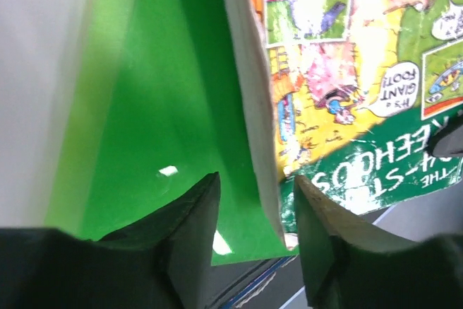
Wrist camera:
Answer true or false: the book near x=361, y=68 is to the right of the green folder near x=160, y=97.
True.
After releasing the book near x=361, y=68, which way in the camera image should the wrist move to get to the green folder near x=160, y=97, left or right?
Left.
